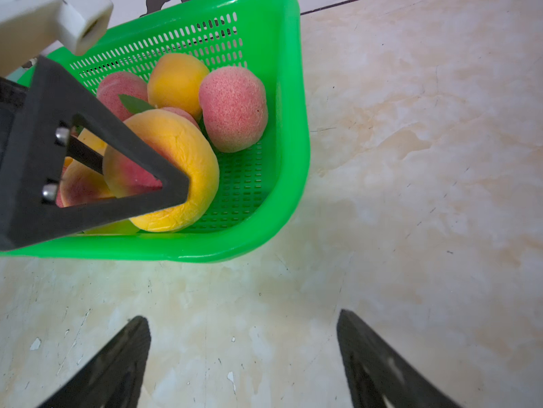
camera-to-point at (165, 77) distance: 23.3 cm
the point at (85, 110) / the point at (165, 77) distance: 17.6 cm
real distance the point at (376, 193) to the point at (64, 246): 25.8 cm
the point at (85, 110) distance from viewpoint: 8.7 cm
